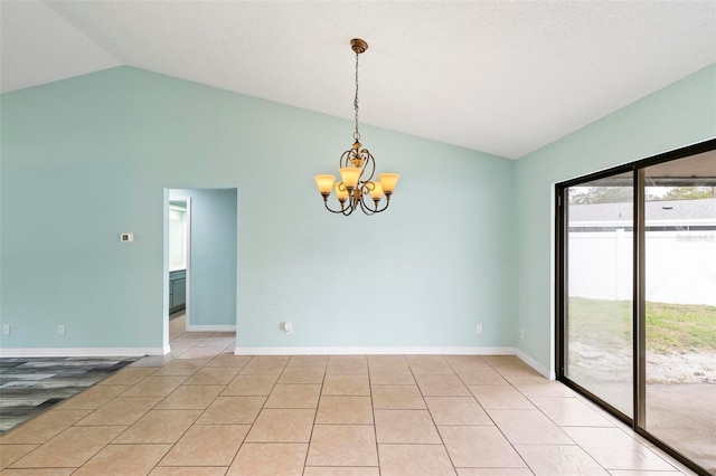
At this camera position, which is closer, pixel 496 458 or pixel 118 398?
pixel 496 458

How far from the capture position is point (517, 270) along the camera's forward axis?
14.5ft

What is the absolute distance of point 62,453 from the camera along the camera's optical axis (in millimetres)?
2410

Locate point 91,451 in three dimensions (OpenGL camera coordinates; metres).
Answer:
(-1.80, -1.45, -2.42)

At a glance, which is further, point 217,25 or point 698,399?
point 217,25

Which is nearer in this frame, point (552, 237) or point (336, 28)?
point (336, 28)

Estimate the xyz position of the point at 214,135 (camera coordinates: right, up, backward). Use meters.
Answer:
(-1.79, 1.27, -4.46)

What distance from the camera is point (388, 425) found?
2.76 m

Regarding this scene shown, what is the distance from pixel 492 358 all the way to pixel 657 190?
2615 millimetres

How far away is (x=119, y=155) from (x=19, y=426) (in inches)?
119

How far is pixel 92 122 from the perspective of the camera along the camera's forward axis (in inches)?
175

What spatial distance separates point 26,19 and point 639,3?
4.86 metres

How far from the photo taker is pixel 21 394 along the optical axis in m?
3.32

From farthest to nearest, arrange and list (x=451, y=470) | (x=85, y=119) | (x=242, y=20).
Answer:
(x=85, y=119), (x=242, y=20), (x=451, y=470)

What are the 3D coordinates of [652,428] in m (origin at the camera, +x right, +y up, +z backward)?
(2.09, -1.36, -2.55)

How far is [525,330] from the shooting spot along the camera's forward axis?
13.9ft

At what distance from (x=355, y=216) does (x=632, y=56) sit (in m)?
2.95

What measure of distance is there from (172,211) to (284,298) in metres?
4.74

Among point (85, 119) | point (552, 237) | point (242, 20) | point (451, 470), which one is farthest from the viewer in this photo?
point (85, 119)

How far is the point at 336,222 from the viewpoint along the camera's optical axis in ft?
14.5

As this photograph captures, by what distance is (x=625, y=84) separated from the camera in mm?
2371

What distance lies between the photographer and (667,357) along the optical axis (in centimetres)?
243

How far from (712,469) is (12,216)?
6.97 meters
